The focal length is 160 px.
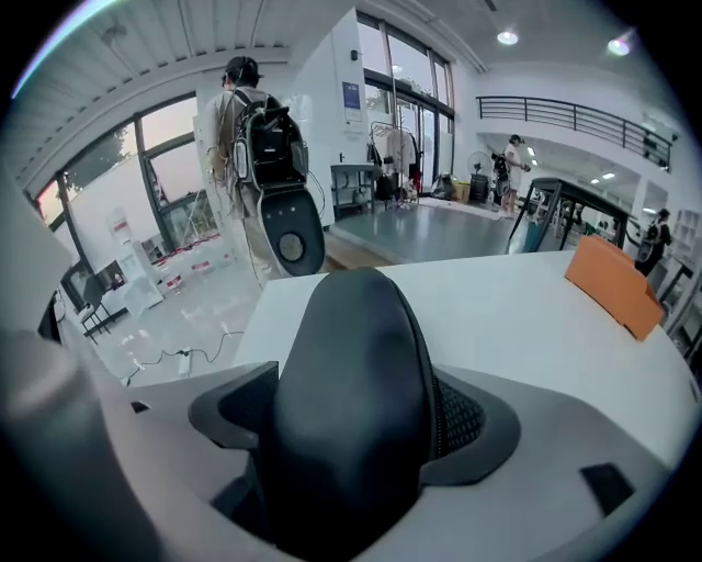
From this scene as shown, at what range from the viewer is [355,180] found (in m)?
2.466

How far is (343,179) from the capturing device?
2.257 m

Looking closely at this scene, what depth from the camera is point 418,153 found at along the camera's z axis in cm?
254.7

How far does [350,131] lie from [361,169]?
2.456ft

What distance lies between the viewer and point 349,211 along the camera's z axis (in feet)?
8.511

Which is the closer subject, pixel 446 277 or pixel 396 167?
pixel 446 277

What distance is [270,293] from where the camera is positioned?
19.7 centimetres

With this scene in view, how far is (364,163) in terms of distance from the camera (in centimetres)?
242.4

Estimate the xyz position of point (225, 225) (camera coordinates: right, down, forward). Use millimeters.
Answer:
(-1365, -638, 1542)

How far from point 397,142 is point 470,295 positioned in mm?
3328

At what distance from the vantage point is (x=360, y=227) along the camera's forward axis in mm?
2015

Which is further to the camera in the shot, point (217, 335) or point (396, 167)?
point (396, 167)

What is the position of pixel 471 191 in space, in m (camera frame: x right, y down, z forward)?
(3.541, -2.652, 3.816)

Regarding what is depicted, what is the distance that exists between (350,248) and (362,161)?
1808 millimetres

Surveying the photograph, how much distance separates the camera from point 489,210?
112.69 inches

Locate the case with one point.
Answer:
[351,396]

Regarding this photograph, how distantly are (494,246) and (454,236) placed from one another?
1.473ft

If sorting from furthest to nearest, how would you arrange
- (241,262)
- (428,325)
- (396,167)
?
(396,167)
(241,262)
(428,325)
